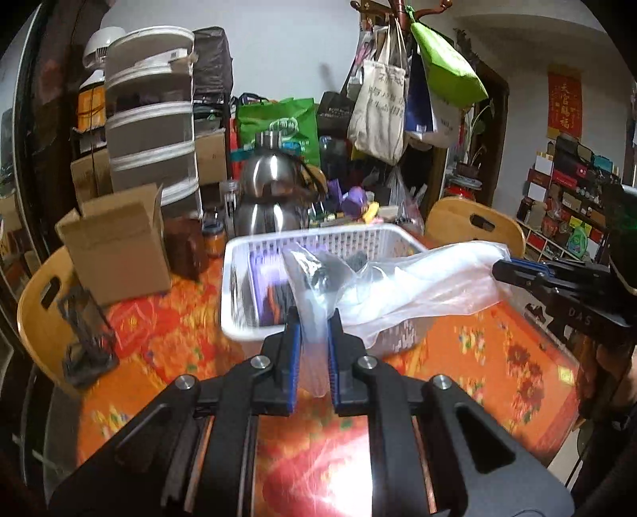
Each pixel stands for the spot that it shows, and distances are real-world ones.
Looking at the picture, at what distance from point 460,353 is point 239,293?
0.364 meters

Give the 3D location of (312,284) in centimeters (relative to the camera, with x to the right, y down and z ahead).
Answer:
(0.0, 1.7, 12.8)

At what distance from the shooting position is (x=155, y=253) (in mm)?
387

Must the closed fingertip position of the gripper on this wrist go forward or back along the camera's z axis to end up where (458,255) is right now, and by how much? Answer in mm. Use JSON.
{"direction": "forward", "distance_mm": 46}

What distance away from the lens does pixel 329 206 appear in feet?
2.316

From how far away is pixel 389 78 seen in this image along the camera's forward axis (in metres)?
0.685

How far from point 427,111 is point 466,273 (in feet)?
2.468

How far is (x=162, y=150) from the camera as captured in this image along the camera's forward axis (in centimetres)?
42.2

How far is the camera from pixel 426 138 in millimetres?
738

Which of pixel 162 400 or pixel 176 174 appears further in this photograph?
pixel 176 174

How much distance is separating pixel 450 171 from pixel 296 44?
173.9 centimetres

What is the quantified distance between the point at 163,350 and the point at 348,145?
3.866 feet

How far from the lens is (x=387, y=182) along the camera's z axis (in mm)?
963

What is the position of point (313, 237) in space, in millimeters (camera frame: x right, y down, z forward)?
(3, -25, 409)

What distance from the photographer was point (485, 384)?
0.260 meters

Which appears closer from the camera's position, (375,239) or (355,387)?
(355,387)

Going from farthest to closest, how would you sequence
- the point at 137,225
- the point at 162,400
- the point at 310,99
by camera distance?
the point at 310,99, the point at 137,225, the point at 162,400

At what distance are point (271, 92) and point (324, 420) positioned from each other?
1.437 metres

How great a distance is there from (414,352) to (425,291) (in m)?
0.236

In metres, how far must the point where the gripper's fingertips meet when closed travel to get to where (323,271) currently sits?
0.026

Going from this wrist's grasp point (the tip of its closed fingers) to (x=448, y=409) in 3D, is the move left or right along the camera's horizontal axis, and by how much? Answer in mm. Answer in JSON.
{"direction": "right", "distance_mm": 40}

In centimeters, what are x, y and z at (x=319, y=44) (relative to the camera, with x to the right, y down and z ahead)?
(4.9, -126.2, 109.3)

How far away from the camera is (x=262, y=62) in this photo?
1042 mm

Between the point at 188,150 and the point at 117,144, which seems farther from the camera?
the point at 188,150

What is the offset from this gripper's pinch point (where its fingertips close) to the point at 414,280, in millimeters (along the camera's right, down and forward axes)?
(69, -16, 23)

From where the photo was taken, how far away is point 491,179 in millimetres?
2382

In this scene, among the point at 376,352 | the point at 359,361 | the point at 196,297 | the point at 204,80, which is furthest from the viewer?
the point at 204,80
